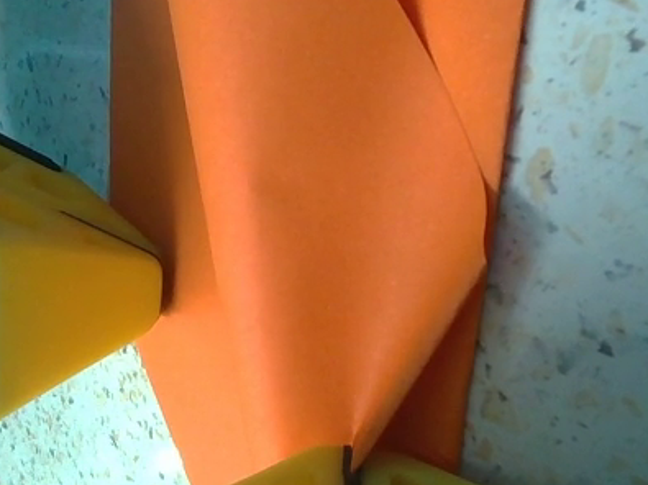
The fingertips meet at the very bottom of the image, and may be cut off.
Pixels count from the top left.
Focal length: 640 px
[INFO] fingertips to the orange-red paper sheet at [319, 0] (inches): 2.6
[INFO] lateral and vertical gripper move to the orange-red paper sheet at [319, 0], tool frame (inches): left: 0.2; up: 2.5
